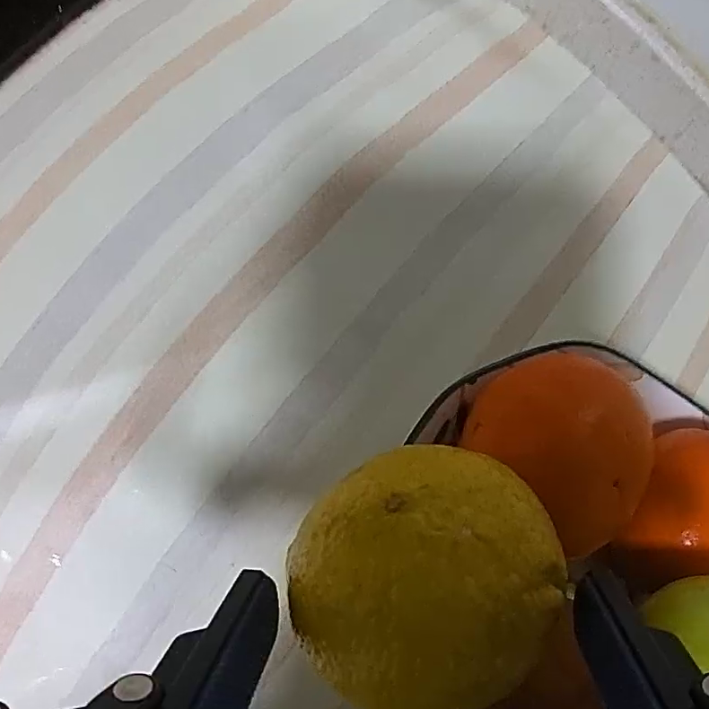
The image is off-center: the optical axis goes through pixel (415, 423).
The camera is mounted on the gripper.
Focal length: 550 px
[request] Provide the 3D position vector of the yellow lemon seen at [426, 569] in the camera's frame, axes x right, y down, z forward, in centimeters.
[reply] (0.1, 2.4, 9.5)
